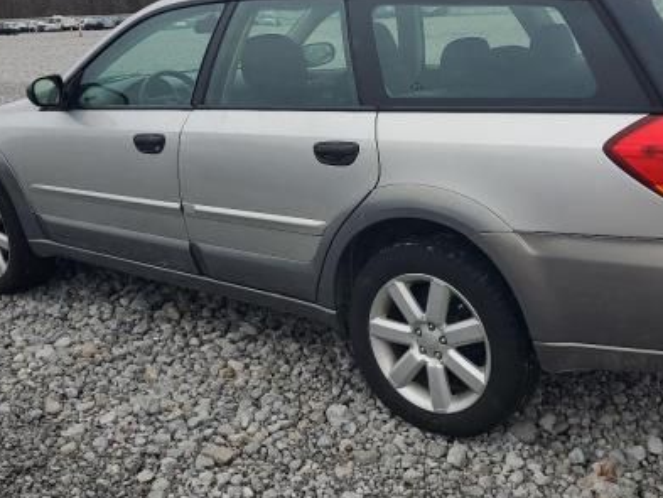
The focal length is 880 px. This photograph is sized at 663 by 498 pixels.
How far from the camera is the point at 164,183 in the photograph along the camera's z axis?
390 centimetres

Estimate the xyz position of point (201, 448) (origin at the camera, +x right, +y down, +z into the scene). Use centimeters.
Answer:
(-49, 75, 338)

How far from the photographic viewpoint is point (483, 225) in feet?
9.41

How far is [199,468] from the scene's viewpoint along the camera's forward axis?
3252 mm

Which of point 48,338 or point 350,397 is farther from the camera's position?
point 48,338

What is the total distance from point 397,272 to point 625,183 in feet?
2.98

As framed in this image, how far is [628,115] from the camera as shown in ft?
8.63

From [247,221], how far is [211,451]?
2.99 feet

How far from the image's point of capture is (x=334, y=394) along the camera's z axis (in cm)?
370

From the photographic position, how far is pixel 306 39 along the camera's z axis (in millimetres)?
3517

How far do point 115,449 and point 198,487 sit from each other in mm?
445

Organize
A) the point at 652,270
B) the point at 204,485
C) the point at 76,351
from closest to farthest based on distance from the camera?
the point at 652,270 → the point at 204,485 → the point at 76,351

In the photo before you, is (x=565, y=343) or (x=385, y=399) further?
(x=385, y=399)

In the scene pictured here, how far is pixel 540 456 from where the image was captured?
10.3 feet

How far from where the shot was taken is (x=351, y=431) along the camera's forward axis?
3.42 m

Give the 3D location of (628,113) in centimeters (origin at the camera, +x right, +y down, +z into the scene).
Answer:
(91, -41, 263)

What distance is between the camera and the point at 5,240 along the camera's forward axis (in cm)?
489

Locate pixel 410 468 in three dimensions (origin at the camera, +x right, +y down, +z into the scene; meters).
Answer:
(0.28, 0.78, 3.15)

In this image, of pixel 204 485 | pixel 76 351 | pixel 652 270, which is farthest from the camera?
pixel 76 351

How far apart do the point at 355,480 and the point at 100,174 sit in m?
1.97

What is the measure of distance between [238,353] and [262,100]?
4.05ft

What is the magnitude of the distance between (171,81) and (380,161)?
1348 mm

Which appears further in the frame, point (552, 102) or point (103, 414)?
point (103, 414)
